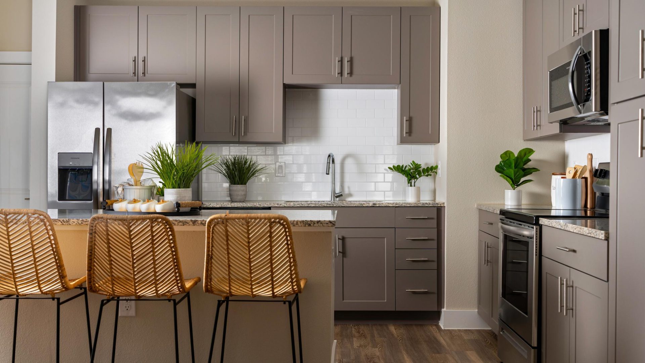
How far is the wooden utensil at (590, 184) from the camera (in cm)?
285.9
